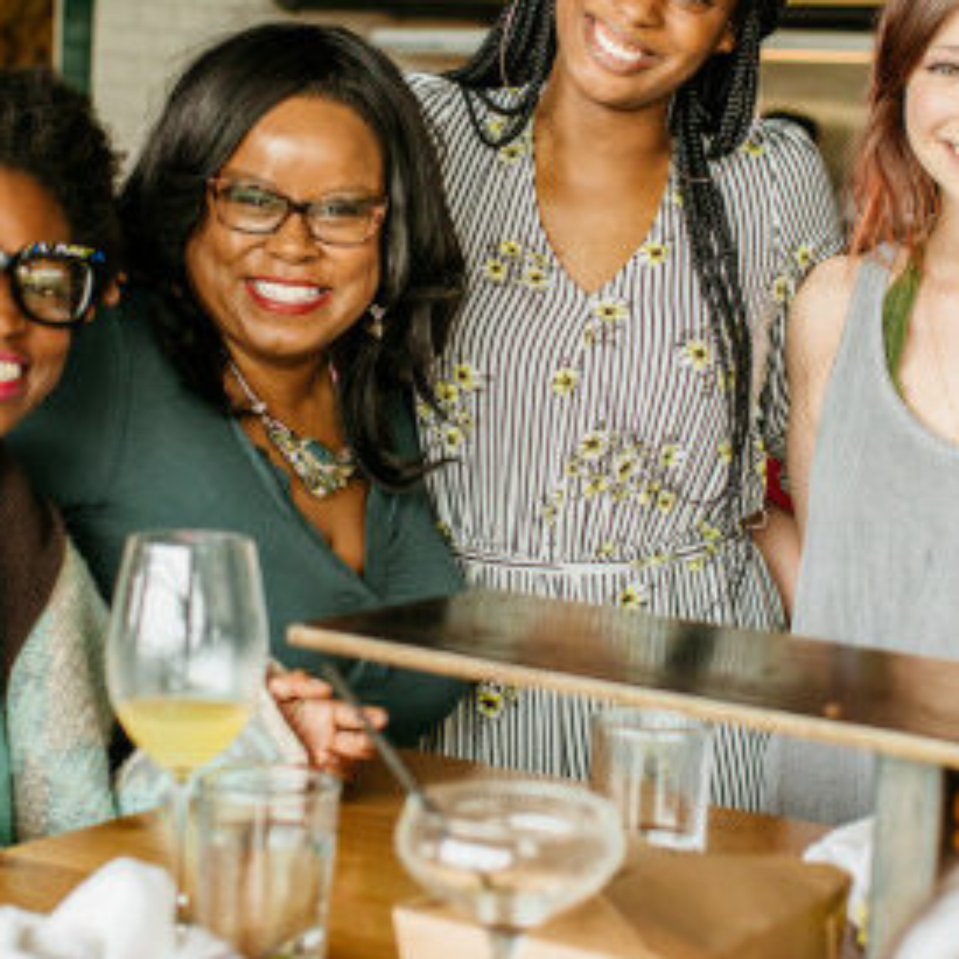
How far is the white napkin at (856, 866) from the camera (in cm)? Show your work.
Endpoints: (861, 817), (856, 942)
Actual size ~ 9.5 cm
Apparent size = sqrt((861 - 856)**2 + (942 - 817)**2) = 125 px
Focal length ~ 2220 px
Distance from the camera = focal length * actual size / apparent size = 2220 * 9.5 / 125 = 168.7 cm
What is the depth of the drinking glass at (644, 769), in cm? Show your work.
Endpoints: (653, 710), (653, 846)
Actual size ~ 10.3 cm
Apparent size = 846 - 710 = 136 px
Distance from the camera = focal length * actual size / apparent size = 2220 * 10.3 / 136 = 168.1 cm
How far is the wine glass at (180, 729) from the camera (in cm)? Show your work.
Endpoints: (180, 529), (180, 889)
Actual size ~ 24.9 cm
Apparent size = 889 - 529 = 360 px
Distance from the camera = focal length * actual size / apparent size = 2220 * 24.9 / 360 = 153.6 cm
